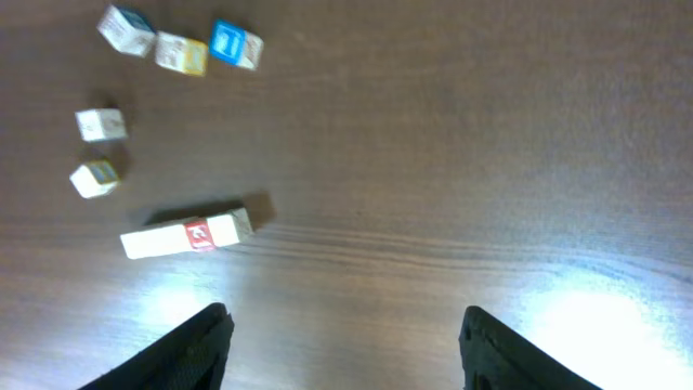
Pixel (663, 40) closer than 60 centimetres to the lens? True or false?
true
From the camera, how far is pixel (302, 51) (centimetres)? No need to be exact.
around 32 centimetres
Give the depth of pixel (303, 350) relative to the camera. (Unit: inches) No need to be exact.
around 16 inches
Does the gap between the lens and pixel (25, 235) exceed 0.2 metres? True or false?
true
